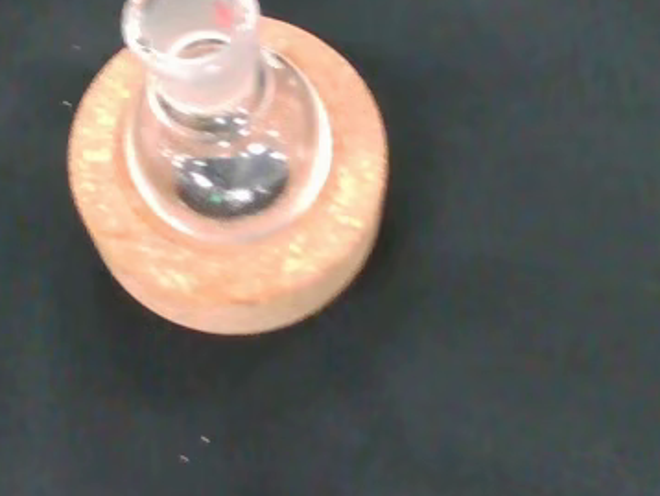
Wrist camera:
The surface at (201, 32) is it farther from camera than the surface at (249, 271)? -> no
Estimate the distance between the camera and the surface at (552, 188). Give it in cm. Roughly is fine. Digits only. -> 31
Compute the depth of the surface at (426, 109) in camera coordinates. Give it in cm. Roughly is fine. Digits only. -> 32
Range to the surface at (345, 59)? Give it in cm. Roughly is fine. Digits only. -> 32
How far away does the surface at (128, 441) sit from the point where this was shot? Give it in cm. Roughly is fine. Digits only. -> 28
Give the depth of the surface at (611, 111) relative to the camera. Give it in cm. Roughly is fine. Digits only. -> 32
